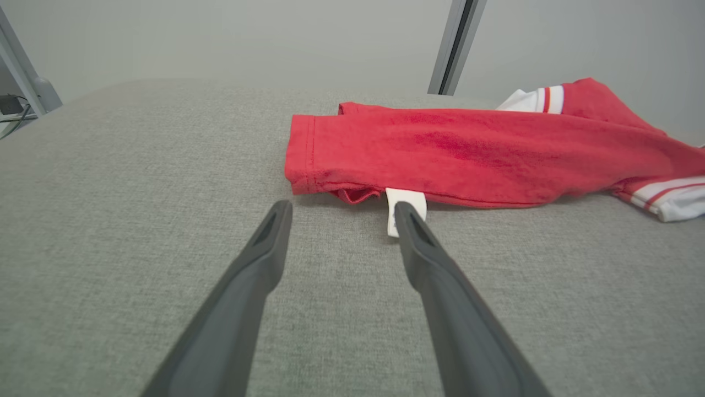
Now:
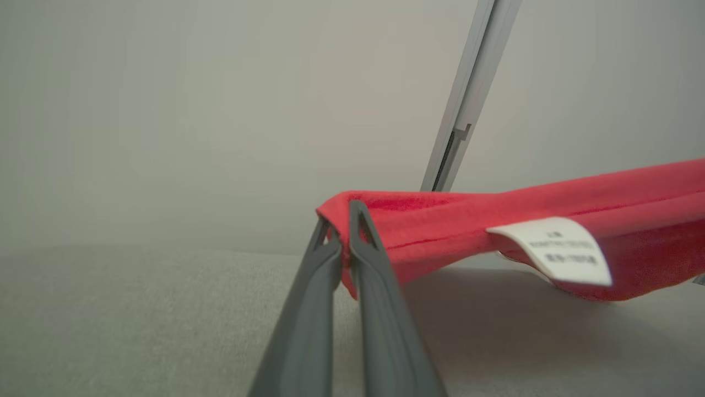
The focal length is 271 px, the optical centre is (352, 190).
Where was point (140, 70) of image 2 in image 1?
out of view
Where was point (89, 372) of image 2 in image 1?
[175, 101]
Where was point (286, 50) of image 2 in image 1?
out of view
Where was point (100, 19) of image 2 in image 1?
out of view
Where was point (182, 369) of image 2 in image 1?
[236, 100]
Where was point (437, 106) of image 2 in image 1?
out of view
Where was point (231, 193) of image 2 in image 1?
[256, 43]
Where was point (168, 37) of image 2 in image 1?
out of view
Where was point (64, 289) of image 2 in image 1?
[144, 79]
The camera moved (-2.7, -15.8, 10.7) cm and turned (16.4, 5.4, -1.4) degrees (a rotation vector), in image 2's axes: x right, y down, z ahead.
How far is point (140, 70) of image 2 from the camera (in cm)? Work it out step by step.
Match in image 1: out of view, so can't triangulate
Depth by eye ≈ 40.7 cm
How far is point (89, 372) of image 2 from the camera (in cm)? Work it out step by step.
Match in image 1: (175, 101)
Lens distortion: too large to triangulate
Depth by eye ≈ 19.1 cm
